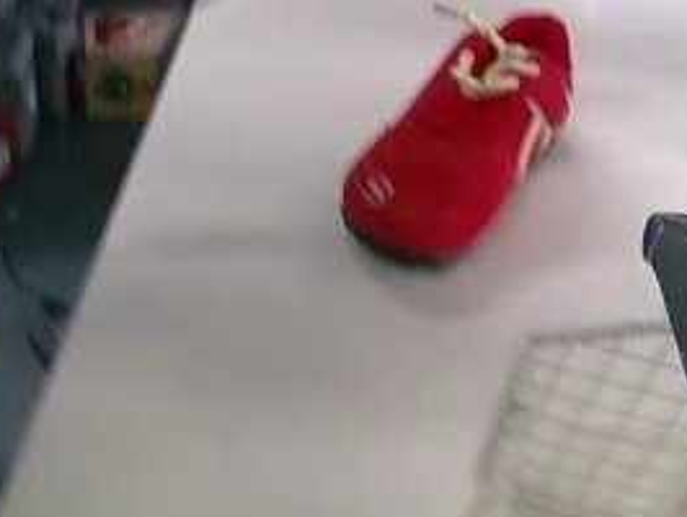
Of point (x=615, y=510) and point (x=391, y=161), the one sitting further away is point (x=391, y=161).
Of point (x=393, y=171) and point (x=455, y=466), the one sitting further away is point (x=393, y=171).
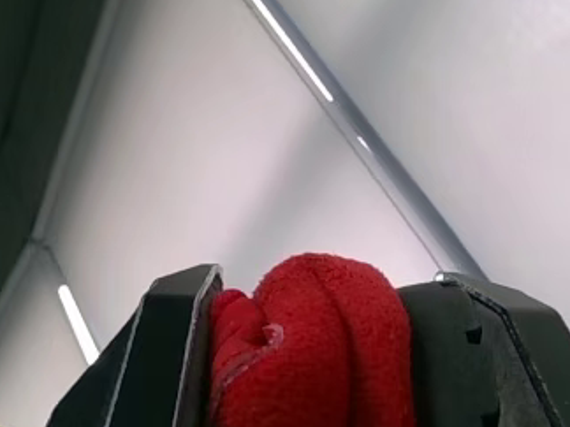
Of point (x=370, y=137) and point (x=136, y=317), the one sitting further away is point (x=370, y=137).
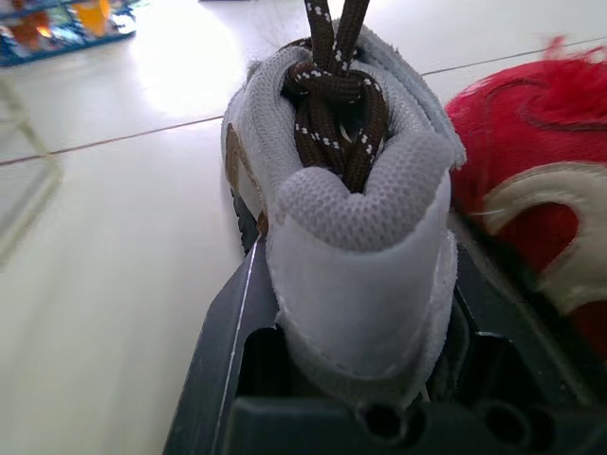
Of point (x=517, y=290) and point (x=337, y=356), the one sitting further away is point (x=517, y=290).
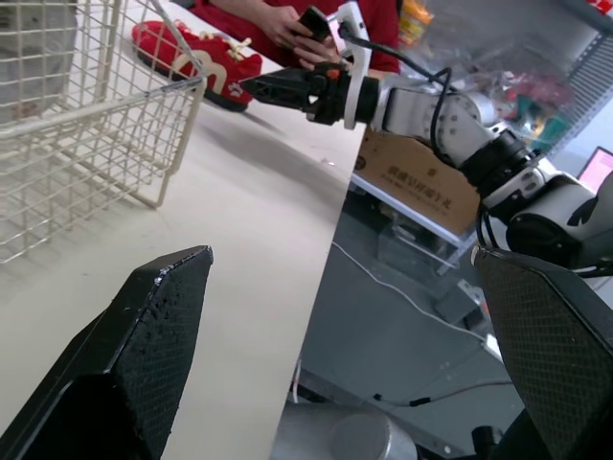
Of point (x=34, y=211) and point (x=198, y=172), the one sitting further away is point (x=198, y=172).
